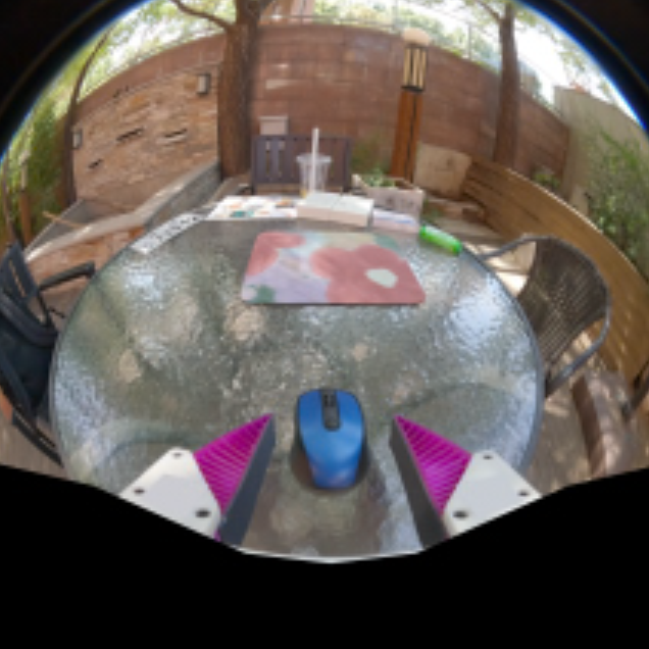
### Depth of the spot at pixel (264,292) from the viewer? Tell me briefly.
0.350 m from the camera.

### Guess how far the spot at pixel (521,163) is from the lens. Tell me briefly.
Depth: 2.575 m.

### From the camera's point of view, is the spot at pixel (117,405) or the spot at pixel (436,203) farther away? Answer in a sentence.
The spot at pixel (436,203), it's more distant.

